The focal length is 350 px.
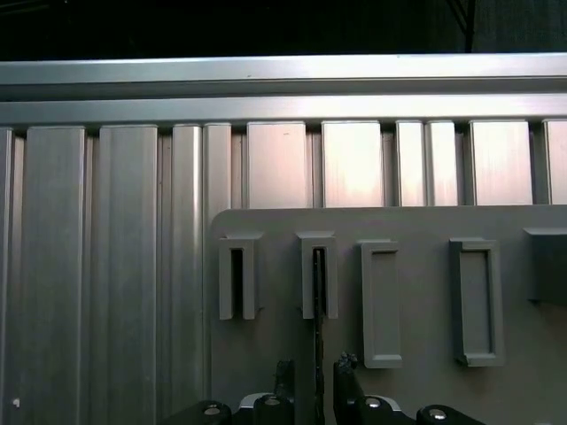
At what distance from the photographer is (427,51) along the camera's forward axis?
1.012 meters

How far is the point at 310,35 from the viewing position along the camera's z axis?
1.014 metres

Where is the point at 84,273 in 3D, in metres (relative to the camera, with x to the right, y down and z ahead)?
(-0.102, 0.029, 0.180)

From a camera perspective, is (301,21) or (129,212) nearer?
(129,212)

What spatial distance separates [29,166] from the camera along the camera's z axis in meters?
0.184

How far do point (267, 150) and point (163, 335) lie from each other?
109mm

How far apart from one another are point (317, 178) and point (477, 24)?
3.758 feet

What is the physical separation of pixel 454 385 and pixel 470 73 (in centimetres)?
16.1

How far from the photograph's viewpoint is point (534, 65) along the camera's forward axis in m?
0.185

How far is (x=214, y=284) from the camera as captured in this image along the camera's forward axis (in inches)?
6.98

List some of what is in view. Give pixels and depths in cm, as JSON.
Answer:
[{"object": "gray holder", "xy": [417, 390], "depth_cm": 17.2}]

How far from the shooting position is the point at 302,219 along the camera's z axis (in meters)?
0.176

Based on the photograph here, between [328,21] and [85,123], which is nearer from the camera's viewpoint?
[85,123]

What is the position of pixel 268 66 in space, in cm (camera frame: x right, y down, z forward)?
(-0.7, -7.9, 18.4)

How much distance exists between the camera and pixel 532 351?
17.4cm

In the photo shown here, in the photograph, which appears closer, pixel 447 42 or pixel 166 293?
pixel 166 293

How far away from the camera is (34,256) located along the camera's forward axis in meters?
0.181

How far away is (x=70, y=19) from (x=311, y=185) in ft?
3.889
